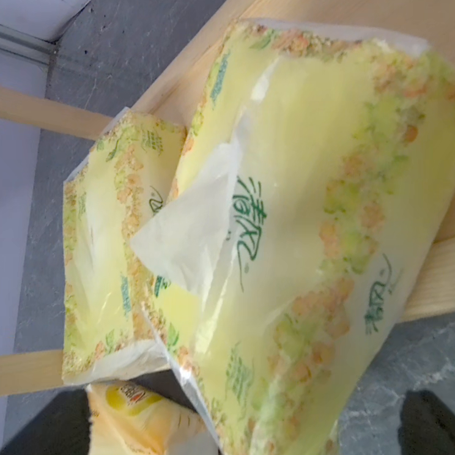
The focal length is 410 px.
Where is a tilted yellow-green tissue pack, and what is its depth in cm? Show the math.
Pixel: (317, 220)
Edges: (203, 415), (376, 35)
Apparent size = √((376 - 203)² + (415 - 35)²) = 418 px
Real size ≈ 11.3 cm
Depth = focal length × real size / apparent size = 410 × 11.3 / 418 = 11.1 cm
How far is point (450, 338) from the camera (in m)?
0.144
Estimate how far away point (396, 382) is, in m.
0.155
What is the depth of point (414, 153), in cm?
11.0
